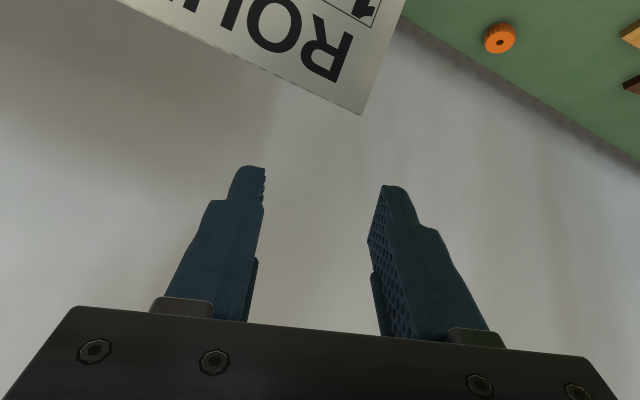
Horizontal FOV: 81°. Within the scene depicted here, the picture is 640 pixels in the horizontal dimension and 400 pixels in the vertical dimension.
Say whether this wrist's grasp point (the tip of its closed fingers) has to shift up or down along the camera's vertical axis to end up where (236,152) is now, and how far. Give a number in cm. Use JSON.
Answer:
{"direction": "up", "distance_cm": 3.7}

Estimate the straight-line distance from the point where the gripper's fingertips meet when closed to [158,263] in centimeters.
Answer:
12.6

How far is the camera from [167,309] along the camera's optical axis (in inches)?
2.95

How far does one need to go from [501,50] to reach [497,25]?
27 mm

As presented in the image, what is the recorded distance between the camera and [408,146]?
361 millimetres

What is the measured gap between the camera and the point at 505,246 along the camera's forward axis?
374mm

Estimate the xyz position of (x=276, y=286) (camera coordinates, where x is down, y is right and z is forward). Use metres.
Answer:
(0.059, -0.030, 0.253)

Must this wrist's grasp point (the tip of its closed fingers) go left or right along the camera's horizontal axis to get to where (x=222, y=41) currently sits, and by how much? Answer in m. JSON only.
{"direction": "left", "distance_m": 0.032}

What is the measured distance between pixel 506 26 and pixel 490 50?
0.026 meters

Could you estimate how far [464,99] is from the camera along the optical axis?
1.415 ft

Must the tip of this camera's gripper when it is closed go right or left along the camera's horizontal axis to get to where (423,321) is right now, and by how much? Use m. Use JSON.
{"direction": "right", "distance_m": 0.025}

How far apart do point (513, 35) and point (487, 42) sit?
24 mm

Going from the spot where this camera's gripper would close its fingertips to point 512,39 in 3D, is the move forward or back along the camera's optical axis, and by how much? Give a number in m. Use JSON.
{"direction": "forward", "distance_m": 0.225}

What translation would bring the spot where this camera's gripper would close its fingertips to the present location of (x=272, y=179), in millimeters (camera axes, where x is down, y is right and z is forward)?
(-18, -35, 127)

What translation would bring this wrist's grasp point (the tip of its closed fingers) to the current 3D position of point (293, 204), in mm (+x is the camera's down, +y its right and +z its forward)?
(1, -20, 128)

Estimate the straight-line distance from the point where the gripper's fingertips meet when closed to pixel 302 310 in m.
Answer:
0.126

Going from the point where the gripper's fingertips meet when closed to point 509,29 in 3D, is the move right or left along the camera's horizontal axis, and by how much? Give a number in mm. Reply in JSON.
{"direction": "right", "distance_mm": 190}

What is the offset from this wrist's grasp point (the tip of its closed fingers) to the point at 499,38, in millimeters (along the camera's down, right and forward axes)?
(-167, 184, 227)

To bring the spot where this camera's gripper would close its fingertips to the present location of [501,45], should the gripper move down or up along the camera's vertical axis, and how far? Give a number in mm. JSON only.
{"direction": "up", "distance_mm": 163}

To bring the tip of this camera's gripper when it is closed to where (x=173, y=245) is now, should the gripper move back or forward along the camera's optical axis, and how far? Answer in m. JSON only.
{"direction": "forward", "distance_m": 0.079}
